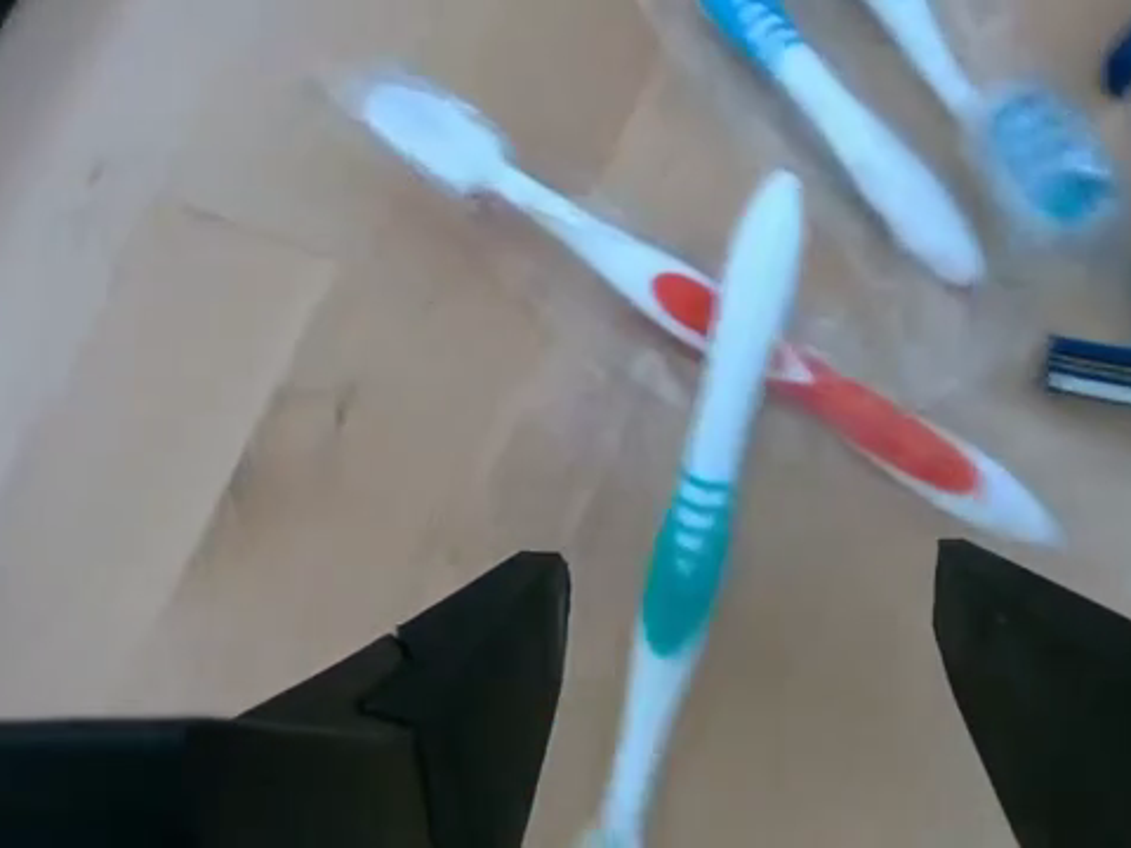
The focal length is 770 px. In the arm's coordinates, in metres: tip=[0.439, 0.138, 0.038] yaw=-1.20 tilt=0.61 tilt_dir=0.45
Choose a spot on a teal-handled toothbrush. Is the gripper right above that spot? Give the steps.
Teal-handled toothbrush: pixel (700, 481)
Spot straight below the gripper: (742, 582)
Gap right in the image ≈ -0.007 m
Gap up in the image ≈ 0.017 m
Image right, in the arm's axes = (cos(yaw), sin(yaw)) = (cos(-1.20), sin(-1.20)) = (0.362, -0.932)
Image up, in the arm's axes = (-sin(yaw), cos(yaw)) = (0.932, 0.362)
Move = gap right * image right + gap up * image up = -0.007 * (0.362, -0.932) + 0.017 * (0.932, 0.362) = (0.013, 0.013) m
Target = tip + move = (0.439, 0.138) + (0.013, 0.013) = (0.452, 0.151) m
Length of the move = sqrt(0.013^2 + 0.013^2) = 0.018 m
Lined up (within 0.02 m)? 0.018 < 0.02, so yes
